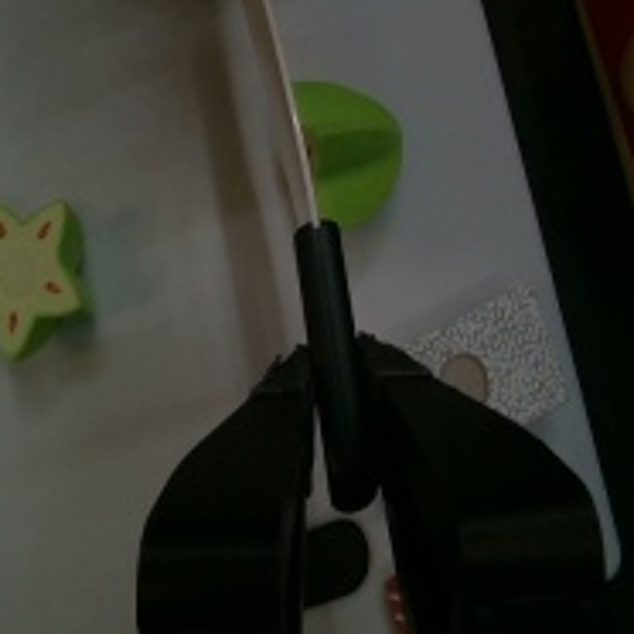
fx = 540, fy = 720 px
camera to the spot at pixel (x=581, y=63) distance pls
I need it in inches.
roughly 9.4 inches
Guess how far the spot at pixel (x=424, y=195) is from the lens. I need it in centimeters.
roughly 22.9 centimeters
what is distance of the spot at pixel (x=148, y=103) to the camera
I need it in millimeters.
roughly 238 millimeters
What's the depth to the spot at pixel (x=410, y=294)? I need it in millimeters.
roughly 224 millimeters
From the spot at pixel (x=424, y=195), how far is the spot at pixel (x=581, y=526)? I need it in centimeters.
roughly 16.8 centimeters
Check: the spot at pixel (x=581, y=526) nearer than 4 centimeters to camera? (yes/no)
no
